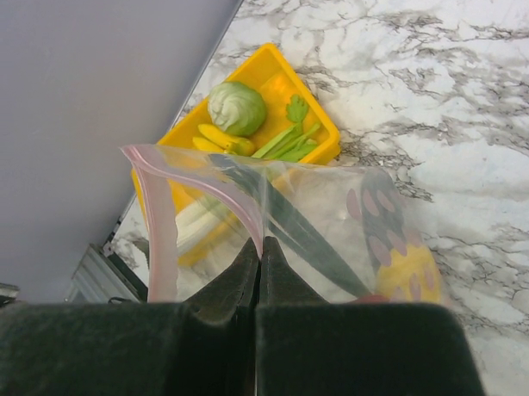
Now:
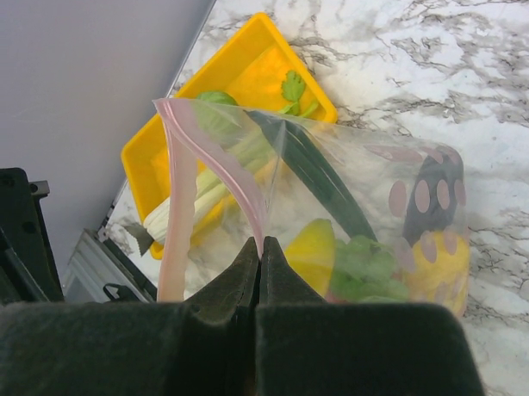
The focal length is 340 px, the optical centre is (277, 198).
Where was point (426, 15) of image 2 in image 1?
[420, 49]
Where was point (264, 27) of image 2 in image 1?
[271, 56]
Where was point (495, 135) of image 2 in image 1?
[485, 156]
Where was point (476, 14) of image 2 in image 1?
[466, 48]
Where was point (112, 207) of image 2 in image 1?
[118, 222]
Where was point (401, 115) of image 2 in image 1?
[399, 138]
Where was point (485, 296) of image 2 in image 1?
[480, 306]
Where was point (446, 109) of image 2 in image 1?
[440, 133]
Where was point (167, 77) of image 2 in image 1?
[177, 100]
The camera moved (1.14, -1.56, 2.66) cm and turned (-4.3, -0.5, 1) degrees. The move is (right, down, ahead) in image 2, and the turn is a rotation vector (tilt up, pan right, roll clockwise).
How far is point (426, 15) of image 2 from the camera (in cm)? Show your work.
Same point in image 1: (420, 49)
Lens distortion: small
Corrected for the turn = (420, 49) rotated by (4.3, 0.5, -1) degrees = (426, 14)
Shift in y = 14 - 15 = -1 px, too small to triangulate
Depth: about 46.4 cm
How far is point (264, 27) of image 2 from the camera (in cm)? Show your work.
Same point in image 1: (271, 56)
Lens distortion: small
Corrected for the turn = (271, 56) rotated by (4.3, 0.5, -1) degrees = (271, 25)
Shift in x = 271 - 264 = 7 px, too small to triangulate
Depth: about 54.4 cm
